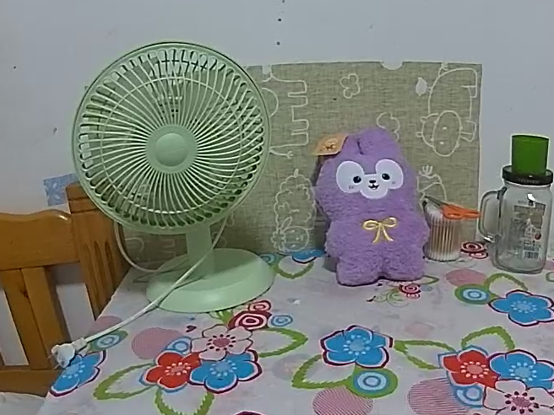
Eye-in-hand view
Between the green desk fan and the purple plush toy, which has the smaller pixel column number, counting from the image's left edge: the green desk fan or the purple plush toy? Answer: the green desk fan
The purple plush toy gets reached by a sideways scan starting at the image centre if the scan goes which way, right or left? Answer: right
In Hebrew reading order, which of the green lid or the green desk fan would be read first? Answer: the green lid
